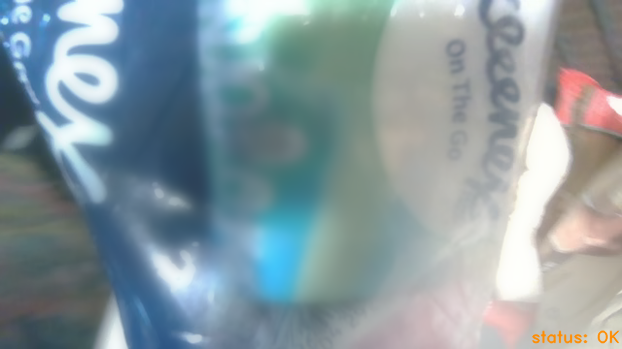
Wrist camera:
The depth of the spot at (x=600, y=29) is 39.6 cm.
